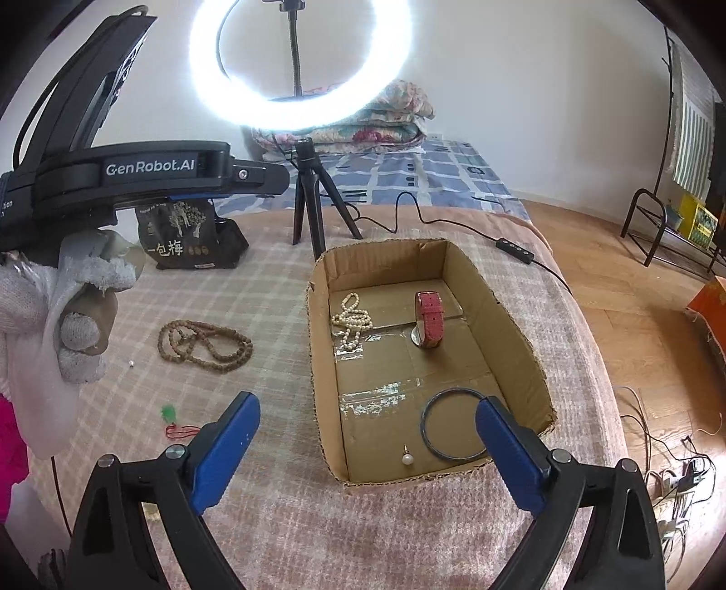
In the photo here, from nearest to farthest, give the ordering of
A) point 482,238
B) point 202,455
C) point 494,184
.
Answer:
1. point 202,455
2. point 482,238
3. point 494,184

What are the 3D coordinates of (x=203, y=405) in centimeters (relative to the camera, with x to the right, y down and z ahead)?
(-17.2, 9.6, 25.4)

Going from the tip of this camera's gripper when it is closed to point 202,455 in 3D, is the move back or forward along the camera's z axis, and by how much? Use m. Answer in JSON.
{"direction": "back", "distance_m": 0.063}

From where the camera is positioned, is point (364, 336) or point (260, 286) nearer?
point (364, 336)

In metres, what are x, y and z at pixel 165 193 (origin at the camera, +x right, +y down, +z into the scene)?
(-0.074, -0.046, 0.078)

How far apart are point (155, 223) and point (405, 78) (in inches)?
55.29

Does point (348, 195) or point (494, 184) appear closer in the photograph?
point (348, 195)

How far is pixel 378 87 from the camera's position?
9.38 inches

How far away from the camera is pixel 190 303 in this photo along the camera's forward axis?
37.5cm

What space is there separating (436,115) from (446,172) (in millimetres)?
739

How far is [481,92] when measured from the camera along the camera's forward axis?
3.404 ft

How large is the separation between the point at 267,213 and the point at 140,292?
1.080ft

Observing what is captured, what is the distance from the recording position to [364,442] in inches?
8.64

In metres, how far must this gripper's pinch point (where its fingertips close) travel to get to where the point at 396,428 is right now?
0.117

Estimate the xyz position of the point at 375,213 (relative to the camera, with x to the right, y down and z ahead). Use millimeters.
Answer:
(22, -200, 527)

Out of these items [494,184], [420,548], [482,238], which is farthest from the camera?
[494,184]

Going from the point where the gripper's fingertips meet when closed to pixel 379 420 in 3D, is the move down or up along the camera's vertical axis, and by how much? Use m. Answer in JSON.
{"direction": "down", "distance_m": 0.056}

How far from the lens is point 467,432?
0.704 feet

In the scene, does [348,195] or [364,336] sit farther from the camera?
[348,195]

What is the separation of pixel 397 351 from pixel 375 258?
0.400 feet

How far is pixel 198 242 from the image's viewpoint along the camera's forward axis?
401mm

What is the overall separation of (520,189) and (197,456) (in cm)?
185.0

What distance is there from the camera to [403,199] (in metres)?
0.618

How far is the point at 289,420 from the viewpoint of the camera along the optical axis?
24.2cm

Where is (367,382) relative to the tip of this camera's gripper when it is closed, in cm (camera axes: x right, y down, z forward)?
(0.2, 2.8, 13.4)

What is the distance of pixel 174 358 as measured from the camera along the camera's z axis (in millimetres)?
295

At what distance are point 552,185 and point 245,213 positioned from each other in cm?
170.1
